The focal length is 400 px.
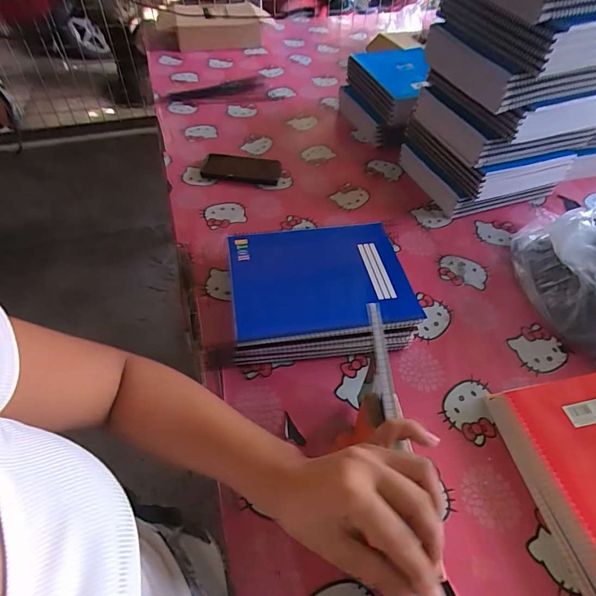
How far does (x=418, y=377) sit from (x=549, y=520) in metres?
0.209

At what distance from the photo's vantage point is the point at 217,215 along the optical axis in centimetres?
76.1

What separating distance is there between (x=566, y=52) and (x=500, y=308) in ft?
1.179

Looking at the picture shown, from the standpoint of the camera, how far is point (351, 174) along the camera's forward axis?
2.847ft

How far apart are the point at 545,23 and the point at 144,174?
1506mm

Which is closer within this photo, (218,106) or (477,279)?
(477,279)

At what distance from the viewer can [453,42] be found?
0.688m

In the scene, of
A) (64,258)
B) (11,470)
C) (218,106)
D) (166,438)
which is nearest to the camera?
(11,470)

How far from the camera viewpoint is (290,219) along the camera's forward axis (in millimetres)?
763

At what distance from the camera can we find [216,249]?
27.09 inches

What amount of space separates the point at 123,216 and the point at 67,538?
6.129ft

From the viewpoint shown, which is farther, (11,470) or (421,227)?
(421,227)

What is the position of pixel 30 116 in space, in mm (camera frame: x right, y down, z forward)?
(-1041, -706, 1540)

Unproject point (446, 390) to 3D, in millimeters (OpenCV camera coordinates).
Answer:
(203, 127, 541)

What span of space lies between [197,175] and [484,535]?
790 millimetres

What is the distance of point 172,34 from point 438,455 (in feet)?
4.889

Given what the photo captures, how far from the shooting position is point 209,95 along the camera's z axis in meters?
1.055

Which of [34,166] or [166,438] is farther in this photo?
[34,166]

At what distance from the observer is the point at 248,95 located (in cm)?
108.2

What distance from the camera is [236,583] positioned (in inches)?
15.61

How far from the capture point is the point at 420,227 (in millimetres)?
758

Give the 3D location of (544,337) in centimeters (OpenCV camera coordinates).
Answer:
(37.5, 6.0, 60.3)

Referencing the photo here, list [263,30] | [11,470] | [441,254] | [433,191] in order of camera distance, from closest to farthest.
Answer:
[11,470] < [441,254] < [433,191] < [263,30]
